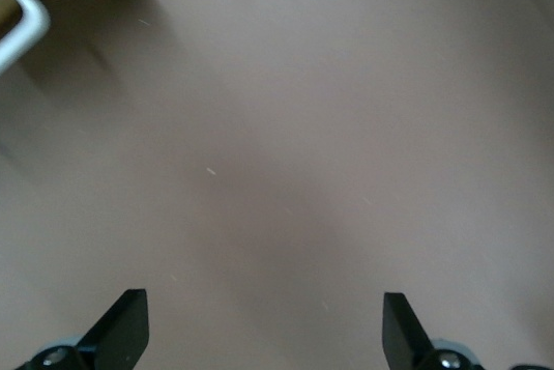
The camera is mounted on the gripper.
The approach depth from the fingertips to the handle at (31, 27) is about 7.0 inches.
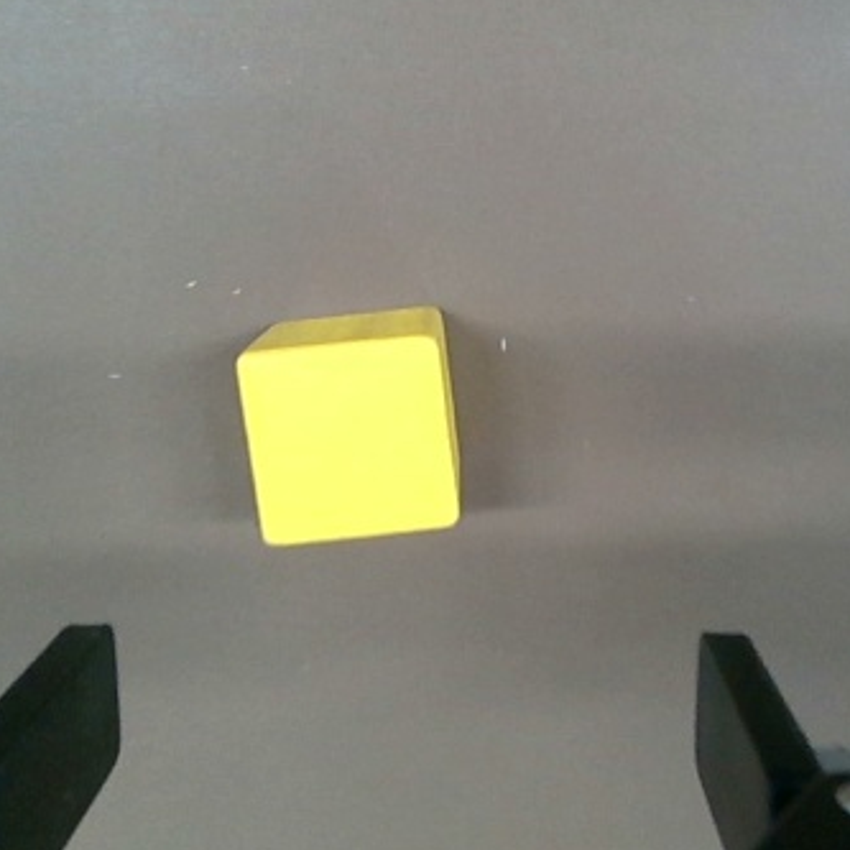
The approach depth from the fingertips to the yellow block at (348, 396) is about 3.1 inches.
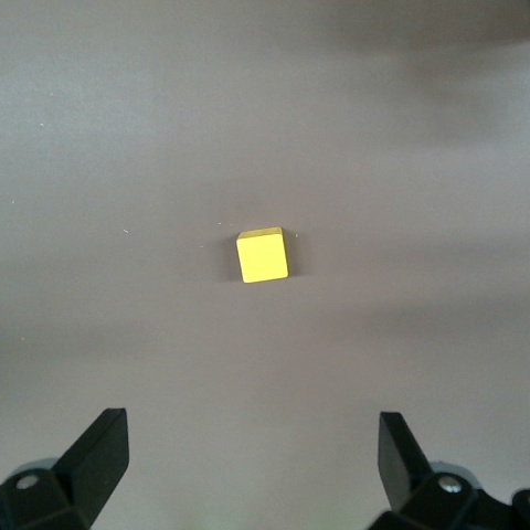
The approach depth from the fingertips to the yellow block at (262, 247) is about 11.9 inches.
